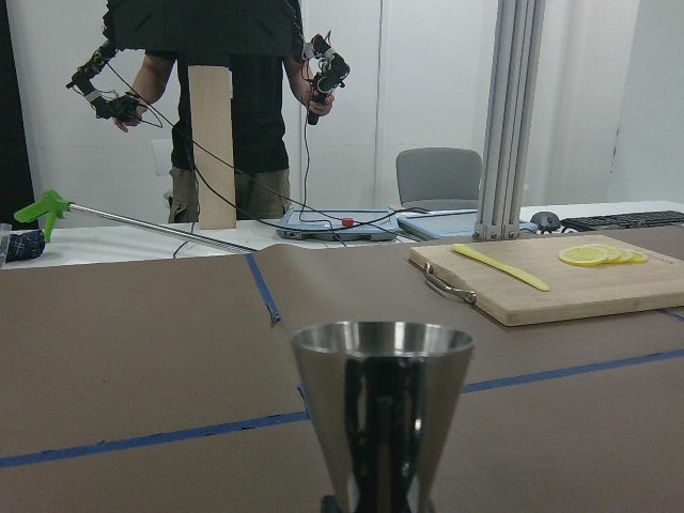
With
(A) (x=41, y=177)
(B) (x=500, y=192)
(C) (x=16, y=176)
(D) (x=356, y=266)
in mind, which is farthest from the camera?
(A) (x=41, y=177)

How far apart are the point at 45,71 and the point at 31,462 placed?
240.0 centimetres

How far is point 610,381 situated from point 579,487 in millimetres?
139

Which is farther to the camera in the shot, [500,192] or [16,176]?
[16,176]

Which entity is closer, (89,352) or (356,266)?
(89,352)

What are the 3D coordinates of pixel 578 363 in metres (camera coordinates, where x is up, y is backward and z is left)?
(-0.087, -0.415, -0.197)

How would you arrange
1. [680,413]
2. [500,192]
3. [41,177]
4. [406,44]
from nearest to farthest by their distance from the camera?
[680,413] → [500,192] → [41,177] → [406,44]

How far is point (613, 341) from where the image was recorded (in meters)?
0.45

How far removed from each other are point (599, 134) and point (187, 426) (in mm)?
2624

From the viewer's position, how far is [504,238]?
785 mm

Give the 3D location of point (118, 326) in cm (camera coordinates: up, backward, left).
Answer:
(-6.4, -47.2, 21.3)

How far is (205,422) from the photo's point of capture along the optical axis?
332mm

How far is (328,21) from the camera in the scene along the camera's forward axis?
2.47 metres

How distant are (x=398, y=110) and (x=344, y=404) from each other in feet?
8.85

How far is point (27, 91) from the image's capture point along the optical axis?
2.18m

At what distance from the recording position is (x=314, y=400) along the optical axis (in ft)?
0.55

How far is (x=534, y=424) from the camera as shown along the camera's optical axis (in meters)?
0.33

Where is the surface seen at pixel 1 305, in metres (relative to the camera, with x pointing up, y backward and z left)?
(-0.048, -0.515, 0.355)

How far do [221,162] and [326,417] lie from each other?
1.16 meters

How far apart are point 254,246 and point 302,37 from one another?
549 millimetres

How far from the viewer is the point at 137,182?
7.930 ft

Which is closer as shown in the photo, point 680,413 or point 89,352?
point 680,413

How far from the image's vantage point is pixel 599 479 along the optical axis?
0.28 metres
